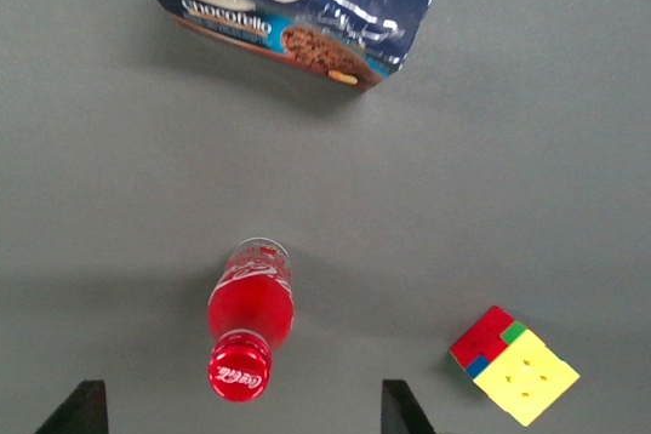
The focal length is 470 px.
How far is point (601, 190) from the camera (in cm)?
36.9
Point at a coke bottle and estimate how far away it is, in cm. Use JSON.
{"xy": [251, 336], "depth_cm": 22.0}
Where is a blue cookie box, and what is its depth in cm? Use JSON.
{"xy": [281, 7], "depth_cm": 24.2}
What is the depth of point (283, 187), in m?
0.375
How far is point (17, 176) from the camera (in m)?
0.378
